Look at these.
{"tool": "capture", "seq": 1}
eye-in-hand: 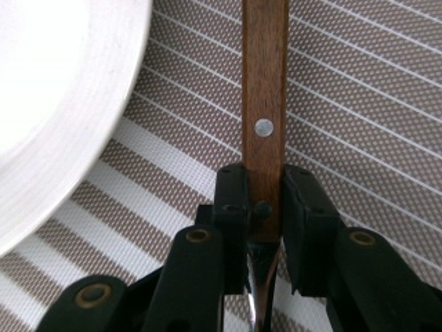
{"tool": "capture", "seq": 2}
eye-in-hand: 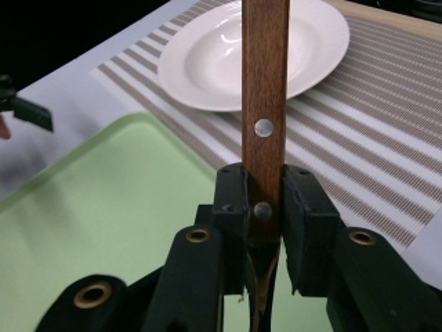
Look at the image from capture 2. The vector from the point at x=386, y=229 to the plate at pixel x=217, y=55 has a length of 27.3 centimeters.
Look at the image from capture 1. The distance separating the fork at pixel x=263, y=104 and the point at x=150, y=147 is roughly 7.2 centimeters.
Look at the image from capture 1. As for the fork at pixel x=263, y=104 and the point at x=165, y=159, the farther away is the point at x=165, y=159.
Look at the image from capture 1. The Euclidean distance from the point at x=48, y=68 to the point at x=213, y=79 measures 8.1 centimeters.
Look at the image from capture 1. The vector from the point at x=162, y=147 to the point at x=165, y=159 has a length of 0.6 centimeters.
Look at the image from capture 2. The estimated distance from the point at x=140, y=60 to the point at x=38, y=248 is 27.8 centimeters.
